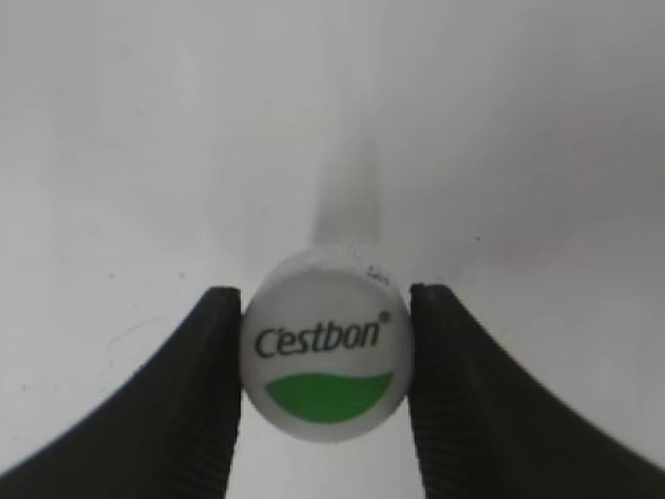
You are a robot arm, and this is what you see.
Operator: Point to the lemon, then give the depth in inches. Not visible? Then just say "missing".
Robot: missing
Operator: is there a white cap here
Robot: yes
